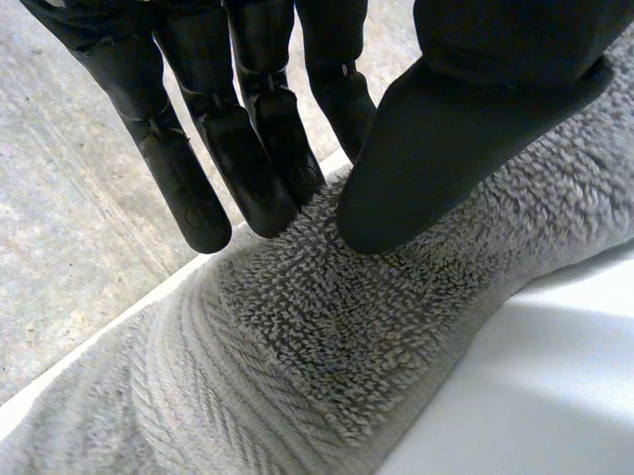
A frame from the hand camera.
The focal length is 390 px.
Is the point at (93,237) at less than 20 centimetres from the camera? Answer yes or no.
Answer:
no
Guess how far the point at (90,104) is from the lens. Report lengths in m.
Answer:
0.495 metres
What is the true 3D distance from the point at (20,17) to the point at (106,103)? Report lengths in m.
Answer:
0.125 metres
